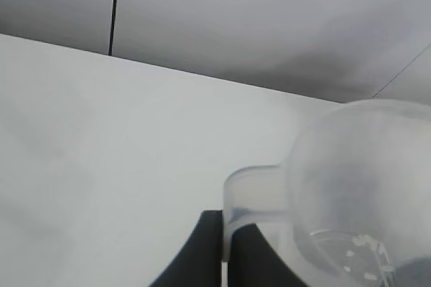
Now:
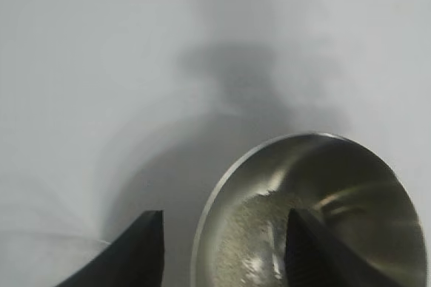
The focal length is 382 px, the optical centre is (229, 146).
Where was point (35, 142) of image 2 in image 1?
[126, 221]
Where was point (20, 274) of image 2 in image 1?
out of view
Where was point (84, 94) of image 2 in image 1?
[179, 180]
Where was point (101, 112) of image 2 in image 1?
[193, 200]
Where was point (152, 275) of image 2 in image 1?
on the gripper
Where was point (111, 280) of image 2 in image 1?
on the gripper
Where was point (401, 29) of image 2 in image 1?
out of view
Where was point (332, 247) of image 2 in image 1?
on the gripper
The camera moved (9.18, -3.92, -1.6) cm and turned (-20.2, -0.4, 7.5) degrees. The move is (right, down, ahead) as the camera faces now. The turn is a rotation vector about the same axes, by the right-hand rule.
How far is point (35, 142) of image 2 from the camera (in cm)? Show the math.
In image 1: (126, 221)
Lens distortion: small
Corrected for the turn = (126, 221) rotated by (20.2, 0.4, -7.5) degrees = (132, 98)
Parallax in x = 132 - 35 = 97 px
Pixels from centre = 132 - 229 = -97 px
Depth = (focal length * move right - pixels from centre * move ahead) / parallax = (382 * 9.18 - (-97) * (-1.6)) / 97 = (3506.76 - 155.2) / 97 = 3351.56 / 97 = 34.6 cm
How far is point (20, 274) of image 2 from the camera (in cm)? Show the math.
In image 1: out of view, so can't triangulate
Depth ~ 32.3 cm
